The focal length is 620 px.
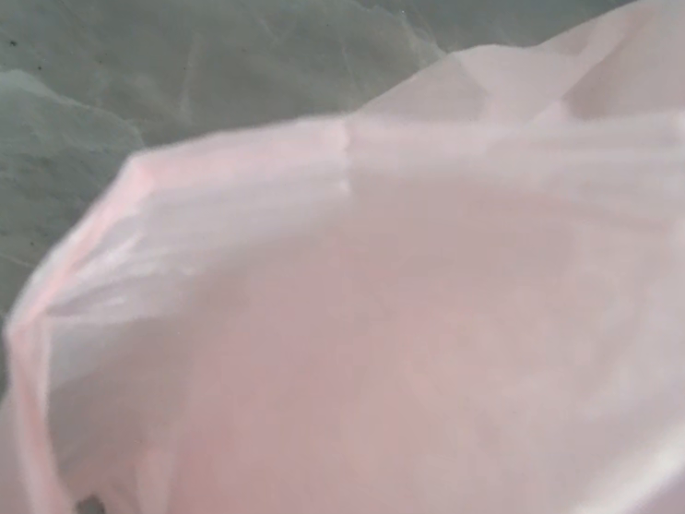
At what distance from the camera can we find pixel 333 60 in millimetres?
186

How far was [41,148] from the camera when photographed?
130 millimetres

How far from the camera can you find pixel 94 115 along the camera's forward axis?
14.0 cm

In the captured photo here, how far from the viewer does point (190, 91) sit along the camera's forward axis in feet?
0.514
